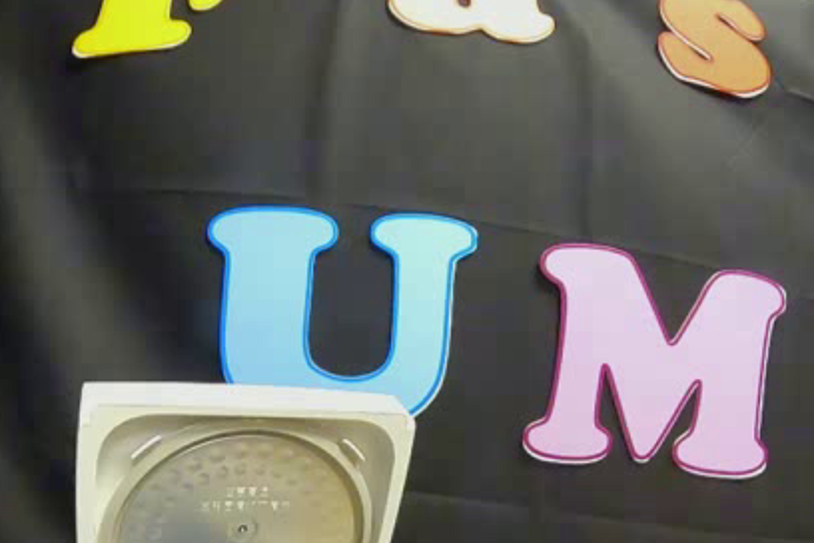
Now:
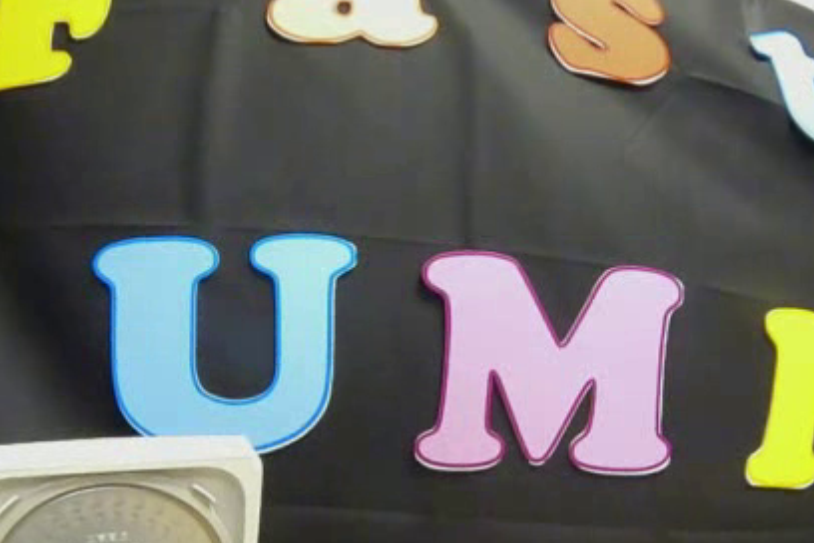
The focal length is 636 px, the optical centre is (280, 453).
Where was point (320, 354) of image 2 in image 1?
[436, 335]
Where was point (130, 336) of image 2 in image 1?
[242, 305]
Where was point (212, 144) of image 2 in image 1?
[332, 122]
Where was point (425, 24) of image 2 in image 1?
[543, 23]
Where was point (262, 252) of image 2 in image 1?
[383, 229]
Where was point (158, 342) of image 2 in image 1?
[271, 312]
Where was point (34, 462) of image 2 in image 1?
[182, 400]
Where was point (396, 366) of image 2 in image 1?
[509, 353]
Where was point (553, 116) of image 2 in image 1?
[663, 121]
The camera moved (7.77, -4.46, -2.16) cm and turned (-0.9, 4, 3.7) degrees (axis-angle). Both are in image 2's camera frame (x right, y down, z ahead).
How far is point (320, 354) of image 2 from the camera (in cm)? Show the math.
In image 1: (436, 335)
Lens distortion: too large to triangulate
Depth by eye ≈ 76.5 cm
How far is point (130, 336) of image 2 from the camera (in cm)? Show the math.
In image 1: (242, 305)
Lens distortion: too large to triangulate
Depth by eye ≈ 76.9 cm
